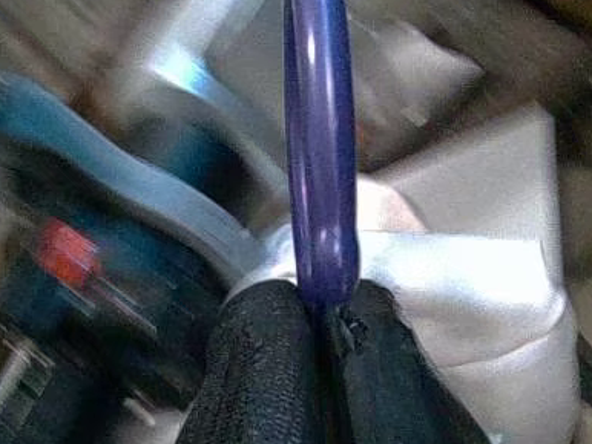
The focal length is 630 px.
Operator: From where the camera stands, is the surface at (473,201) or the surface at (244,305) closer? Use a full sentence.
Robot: Depth-wise, of the surface at (473,201) and the surface at (244,305), the nearer is the surface at (244,305).
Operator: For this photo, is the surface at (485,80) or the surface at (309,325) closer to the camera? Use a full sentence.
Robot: Of the surface at (485,80) and the surface at (309,325), the one in front from the camera's view is the surface at (309,325).
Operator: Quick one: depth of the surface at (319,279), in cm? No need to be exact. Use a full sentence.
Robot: Relative to the camera, the surface at (319,279) sits at a depth of 8 centimetres.
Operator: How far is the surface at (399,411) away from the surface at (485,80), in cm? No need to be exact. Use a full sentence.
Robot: The surface at (485,80) lies at a distance from the surface at (399,411) of about 90 centimetres.
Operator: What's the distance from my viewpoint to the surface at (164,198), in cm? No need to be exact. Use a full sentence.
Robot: From the lens, the surface at (164,198) is about 15 centimetres away.
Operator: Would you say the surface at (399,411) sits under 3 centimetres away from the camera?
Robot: no
